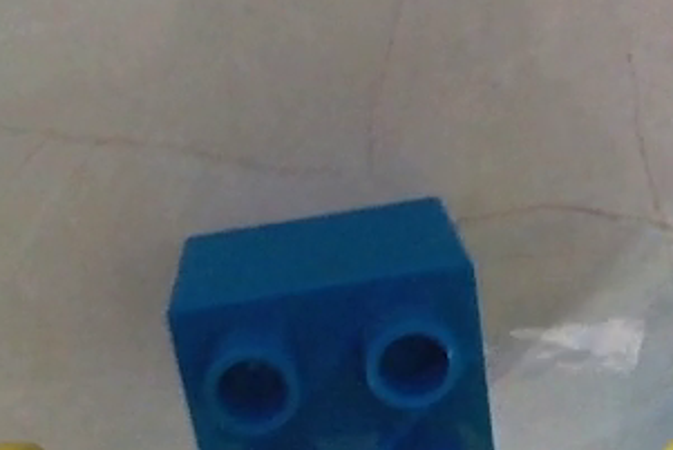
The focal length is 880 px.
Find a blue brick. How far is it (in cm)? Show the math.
Location: (325, 332)
Endpoints: (189, 405), (482, 358)
Apparent size = sqrt((482 - 189)^2 + (405 - 358)^2) = 297 px
Real size: about 3.1 cm
Depth = focal length * real size / apparent size = 880 * 3.1 / 297 = 9.2 cm
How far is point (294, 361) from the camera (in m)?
0.09
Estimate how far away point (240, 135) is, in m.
0.10
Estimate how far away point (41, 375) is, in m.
0.11
